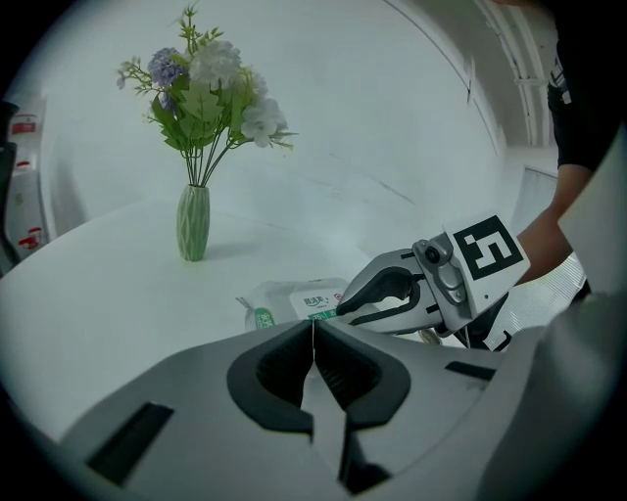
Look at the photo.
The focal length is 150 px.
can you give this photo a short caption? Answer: robot grippers at work on a white table
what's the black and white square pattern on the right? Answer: it's a fiducial marker stuck on the other gripper.
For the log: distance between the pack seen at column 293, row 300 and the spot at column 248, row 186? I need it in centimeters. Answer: The pack seen at column 293, row 300 and the spot at column 248, row 186 are 47.3 centimeters apart.
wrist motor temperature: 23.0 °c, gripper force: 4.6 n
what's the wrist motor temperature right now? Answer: 23.0 °c
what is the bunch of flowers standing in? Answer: a green ribbed vase
